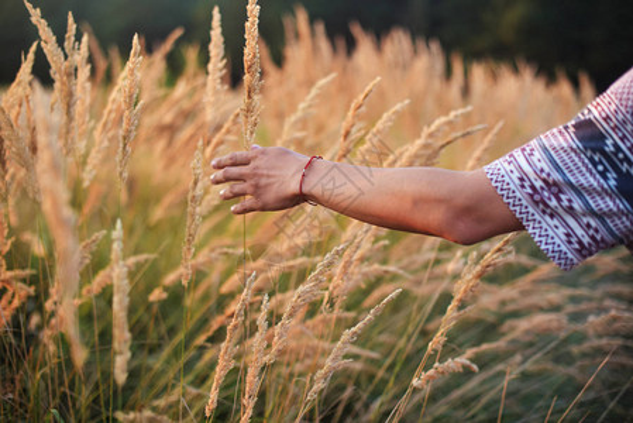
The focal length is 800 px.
Query: Camera-to-spot at pixel column 69, row 89 range?
Result: About 122.7 cm.
Query: Is the red string bracelet in excess of 75 cm from the lens?
Result: Yes.
Query: Any idea how far the spot at pixel column 286, row 172 is from the red string bracelet located at column 305, row 178?
Result: About 2.9 cm.
Query: Distance between the spot at pixel column 69, row 89 and the spot at pixel column 317, row 172 please
Result: About 43.0 cm.
Query: Looking at this photo, what's the depth of the spot at pixel column 286, row 172?
Result: About 109.6 cm.
Query: Camera-to-spot at pixel column 317, row 172 range?
Result: About 108.3 cm.
